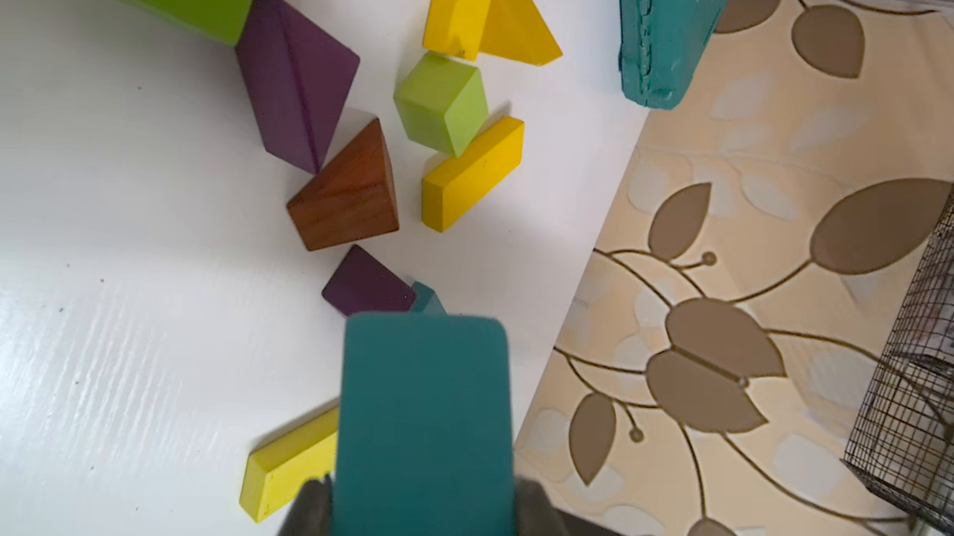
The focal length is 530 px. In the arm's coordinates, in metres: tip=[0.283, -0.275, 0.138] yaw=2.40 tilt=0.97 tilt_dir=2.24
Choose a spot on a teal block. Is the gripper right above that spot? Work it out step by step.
Teal block: at (421, 504)
Going straight down, the gripper lands at: (76, 254)
Error right in the picture ≈ -0.006 m, after correcting for the viewing angle (in raw pixels, the point is right of the landing spot)
Error up in the picture ≈ 0.014 m, after correcting for the viewing angle (in raw pixels, the point is below the landing spot)
Picture right, in the arm's axes = (cos(yaw), sin(yaw)) = (cos(2.40), sin(2.40)) = (-0.737, 0.675)
Picture up, in the arm's axes = (-sin(yaw), cos(yaw)) = (-0.675, -0.737)
Move = error right · picture right + error up · picture up = -0.006 · (-0.737, 0.675) + 0.014 · (-0.675, -0.737) = (-0.005, -0.014) m
New position = tip + move = (0.283, -0.275) + (-0.005, -0.014) = (0.278, -0.289) m
Length of the move = √((-0.005)² + (-0.014)²) = 0.015 m
Lined up (within 0.02 m)? 0.015 < 0.02, so yes
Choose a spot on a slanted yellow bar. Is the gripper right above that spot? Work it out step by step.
Slanted yellow bar: at (463, 178)
Going straight down, the gripper lands at: (76, 254)
Error right in the picture ≈ 0.180 m
Error up in the picture ≈ -0.057 m, after correcting for the viewing angle (in raw pixels, the point is above the landing spot)
Picture right, in the arm's axes = (cos(yaw), sin(yaw)) = (cos(2.40), sin(2.40)) = (-0.737, 0.675)
Picture up, in the arm's axes = (-sin(yaw), cos(yaw)) = (-0.675, -0.737)
Move = error right · picture right + error up · picture up = 0.180 · (-0.737, 0.675) + (-0.057) · (-0.675, -0.737) = (-0.094, 0.164) m
New position = tip + move = (0.283, -0.275) + (-0.094, 0.164) = (0.189, -0.111) m
Length of the move = √((-0.094)² + 0.164²) = 0.189 m
Lined up (within 0.02 m)? 0.189 ≥ 0.02, so no
